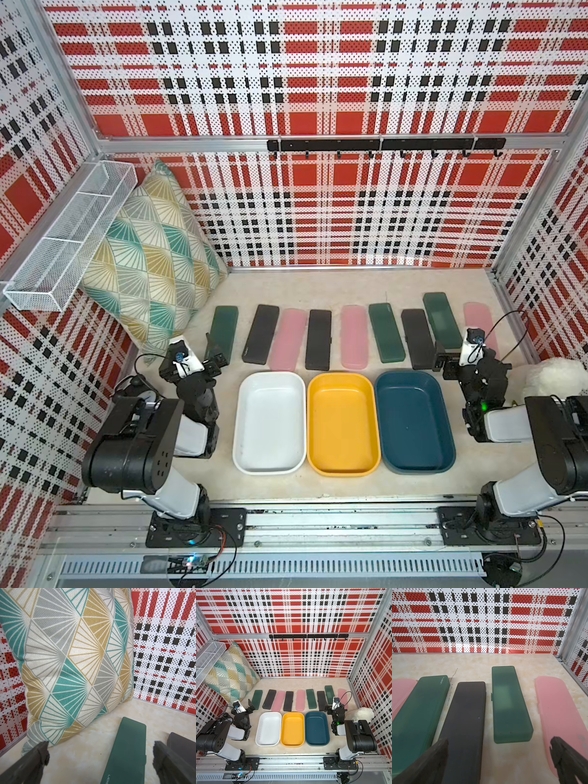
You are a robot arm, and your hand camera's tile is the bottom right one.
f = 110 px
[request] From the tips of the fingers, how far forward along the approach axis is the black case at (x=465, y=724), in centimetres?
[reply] Around 8.6 cm forward.
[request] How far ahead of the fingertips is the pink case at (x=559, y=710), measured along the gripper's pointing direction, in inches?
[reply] About 5.5 in.
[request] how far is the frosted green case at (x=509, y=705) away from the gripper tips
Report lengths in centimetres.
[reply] approx 13.8 cm
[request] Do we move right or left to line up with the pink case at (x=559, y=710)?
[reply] Going by the photo, right.
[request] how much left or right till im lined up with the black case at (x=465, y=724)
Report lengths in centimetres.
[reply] Looks like 6.3 cm to the left.
